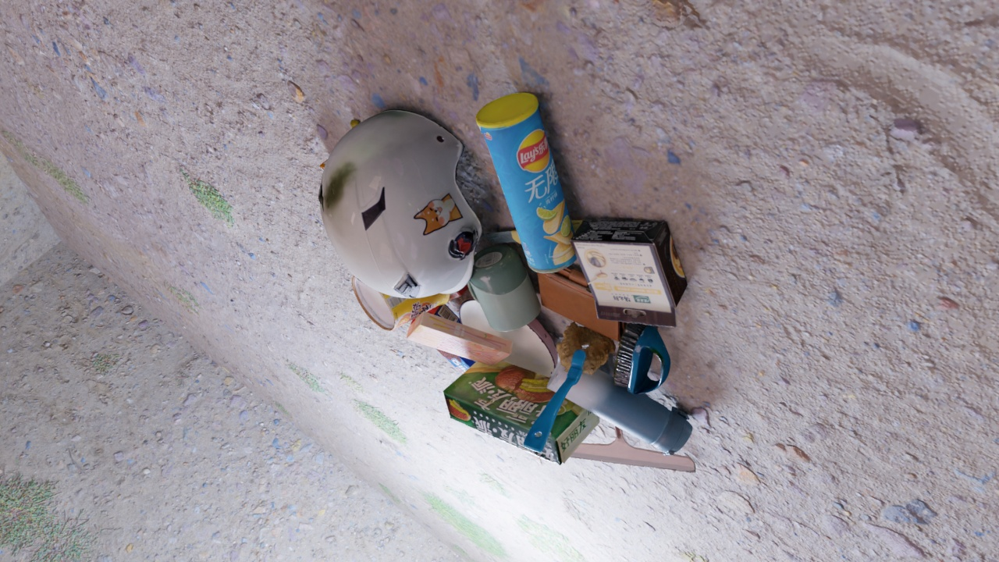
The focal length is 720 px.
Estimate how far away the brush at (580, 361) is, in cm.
97.1
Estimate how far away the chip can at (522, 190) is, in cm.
84.5
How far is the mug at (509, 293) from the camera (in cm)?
105.3
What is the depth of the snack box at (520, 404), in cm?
116.2
